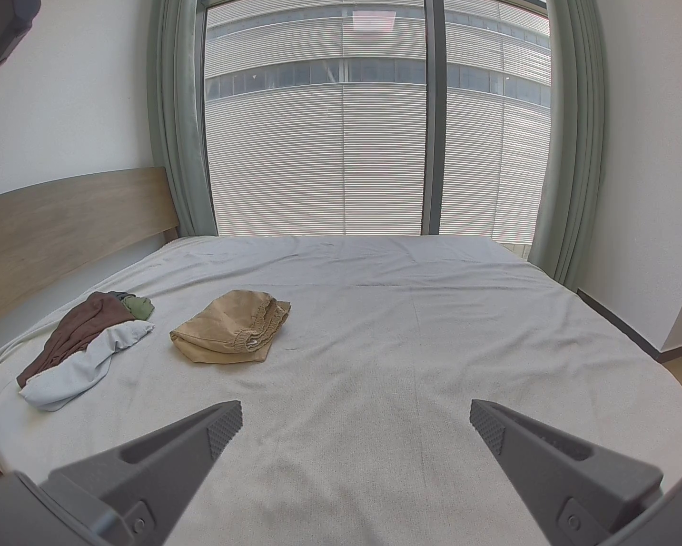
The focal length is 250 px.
- Estimate depth: the spot at pixel (550, 174). [inches]
- approx. 43.4 inches
- What is the direct line distance between the spot at pixel (188, 230) and the spot at pixel (530, 104) (inches)?
- approx. 89.5 inches
- Compute the depth of the spot at pixel (247, 450) in camera coordinates. [inches]
- approx. 11.6 inches
- Depth of the spot at pixel (368, 211) from the viewer (inches)?
- approx. 58.2 inches
- need distance the spot at pixel (550, 174) to the spot at pixel (368, 211)
[inches]
- approx. 44.8 inches
- The spot at pixel (231, 153) is less than 30 inches from camera, true? Answer yes or no.
- no
- I want to know how far the spot at pixel (366, 296) is from the camera. [inches]
- approx. 27.8 inches
